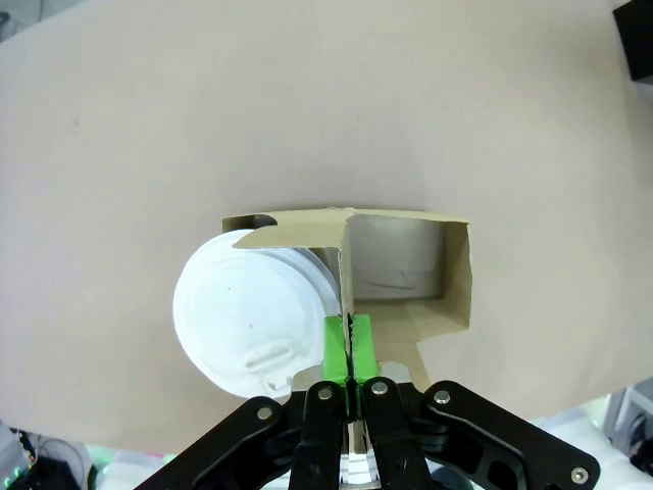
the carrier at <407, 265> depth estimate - 38.0 centimeters.
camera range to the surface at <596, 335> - 39.8 centimeters.
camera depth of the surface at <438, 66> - 35.2 centimeters.
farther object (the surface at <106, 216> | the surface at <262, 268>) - The surface at <106, 216>.
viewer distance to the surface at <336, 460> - 7.8 centimeters.
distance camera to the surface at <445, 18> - 34.3 centimeters.
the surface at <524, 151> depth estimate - 36.5 centimeters.
